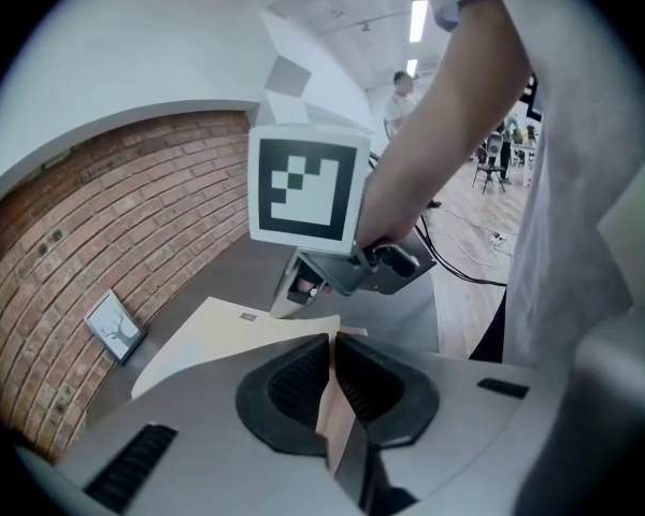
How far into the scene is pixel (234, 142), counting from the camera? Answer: 715 mm
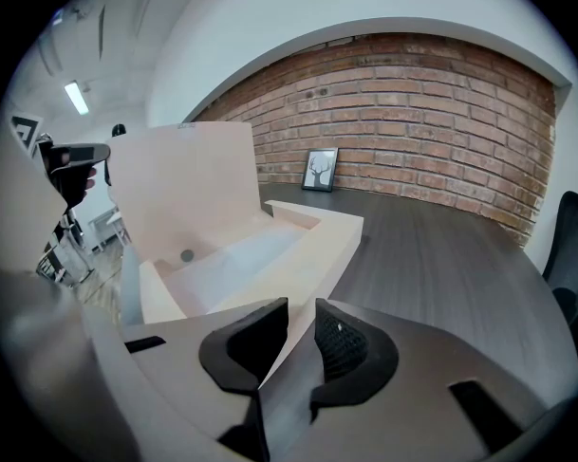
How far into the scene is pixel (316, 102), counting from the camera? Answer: 501 mm
